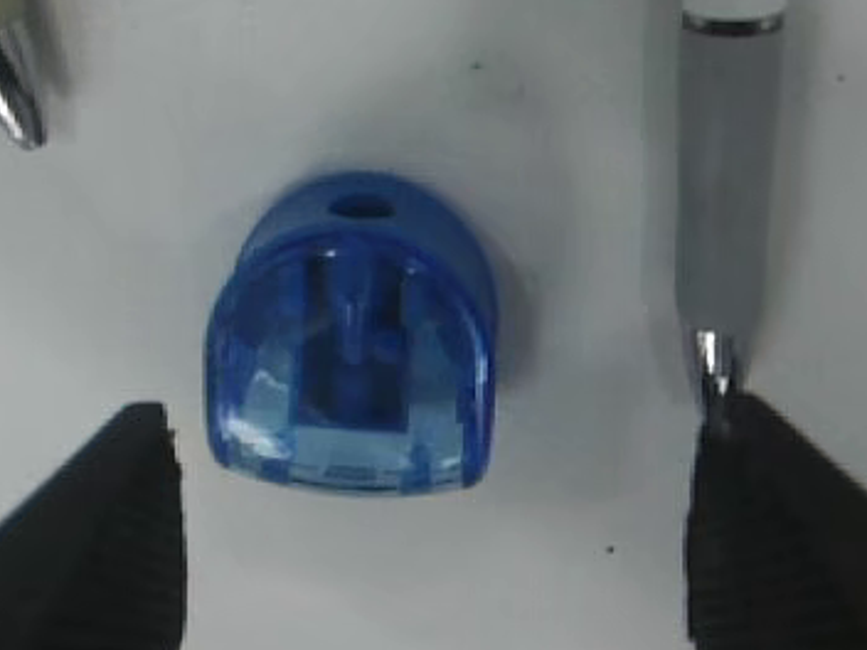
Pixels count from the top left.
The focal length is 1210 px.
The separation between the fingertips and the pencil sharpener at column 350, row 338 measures 2.9 cm.
